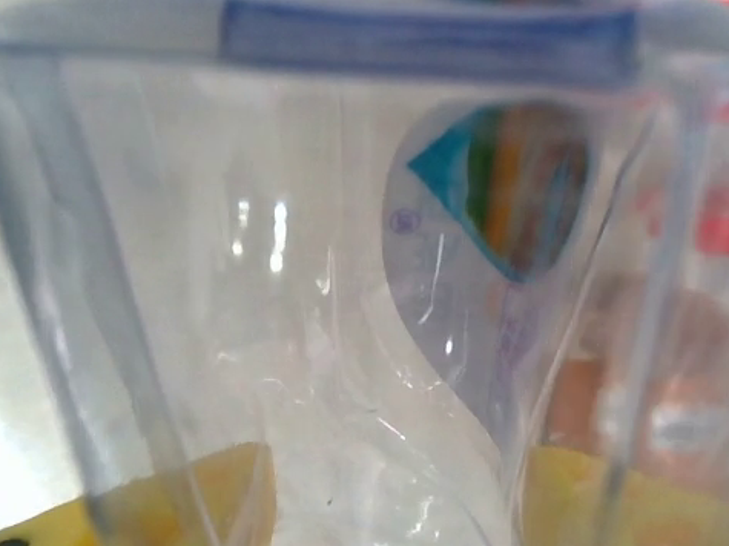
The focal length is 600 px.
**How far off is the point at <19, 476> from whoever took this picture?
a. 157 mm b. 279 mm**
a

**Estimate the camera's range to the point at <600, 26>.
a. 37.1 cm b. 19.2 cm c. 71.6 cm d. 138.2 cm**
b

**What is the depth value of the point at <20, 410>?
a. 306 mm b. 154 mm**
b

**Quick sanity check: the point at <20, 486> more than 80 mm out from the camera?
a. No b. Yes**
b

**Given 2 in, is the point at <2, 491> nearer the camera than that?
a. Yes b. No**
b

